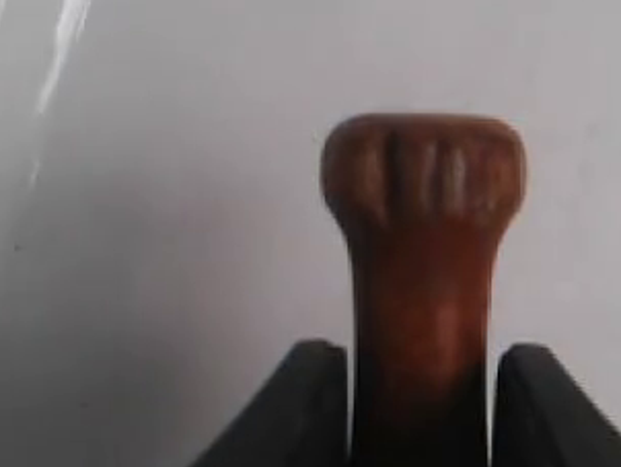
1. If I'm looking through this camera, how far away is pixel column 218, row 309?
~191 millimetres
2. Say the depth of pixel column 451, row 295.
~106 millimetres
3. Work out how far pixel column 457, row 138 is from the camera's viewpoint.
~106 millimetres
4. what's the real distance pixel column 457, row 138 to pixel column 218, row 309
~94 millimetres
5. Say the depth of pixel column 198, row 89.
~190 millimetres
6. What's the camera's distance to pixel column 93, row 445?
~195 millimetres
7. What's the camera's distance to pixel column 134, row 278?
~193 millimetres
